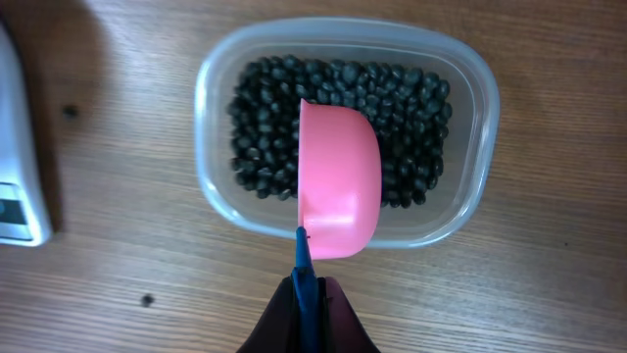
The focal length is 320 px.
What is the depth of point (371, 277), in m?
0.270
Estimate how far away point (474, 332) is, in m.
0.274
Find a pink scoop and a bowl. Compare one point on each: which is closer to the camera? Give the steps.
Pink scoop: pixel (338, 146), depth ≈ 13.0 cm
Bowl: pixel (325, 38), depth ≈ 16.4 cm
Comparison: 13.0 < 16.4
Closer: pink scoop
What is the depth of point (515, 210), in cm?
24.4
